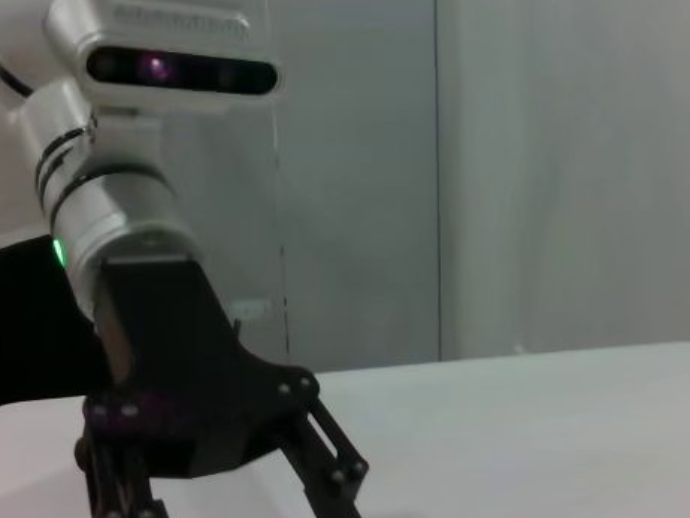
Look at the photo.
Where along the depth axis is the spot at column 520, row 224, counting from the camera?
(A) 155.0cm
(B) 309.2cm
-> (A)
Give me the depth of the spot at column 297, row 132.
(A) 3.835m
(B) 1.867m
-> (B)
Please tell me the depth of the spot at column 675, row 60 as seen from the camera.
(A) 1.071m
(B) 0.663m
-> (A)
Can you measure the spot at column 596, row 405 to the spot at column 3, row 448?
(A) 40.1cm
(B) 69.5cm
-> (A)
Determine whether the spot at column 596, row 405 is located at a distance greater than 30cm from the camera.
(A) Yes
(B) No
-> (A)
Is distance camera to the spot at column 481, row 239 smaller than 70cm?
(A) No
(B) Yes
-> (A)
